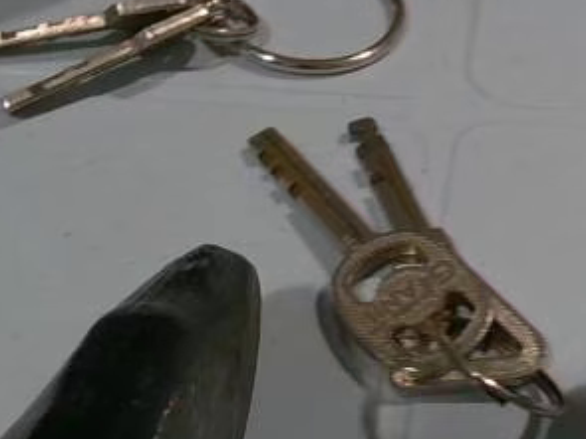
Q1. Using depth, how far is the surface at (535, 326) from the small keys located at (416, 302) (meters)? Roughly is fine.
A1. 0.02 meters.

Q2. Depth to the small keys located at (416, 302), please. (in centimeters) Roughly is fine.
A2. 11 centimeters.

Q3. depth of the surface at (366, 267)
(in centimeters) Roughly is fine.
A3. 12 centimeters.

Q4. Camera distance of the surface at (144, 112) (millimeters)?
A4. 149 millimeters.

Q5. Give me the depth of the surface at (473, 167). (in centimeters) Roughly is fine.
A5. 14 centimeters.

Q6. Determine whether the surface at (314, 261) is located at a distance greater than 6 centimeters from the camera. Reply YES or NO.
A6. YES.

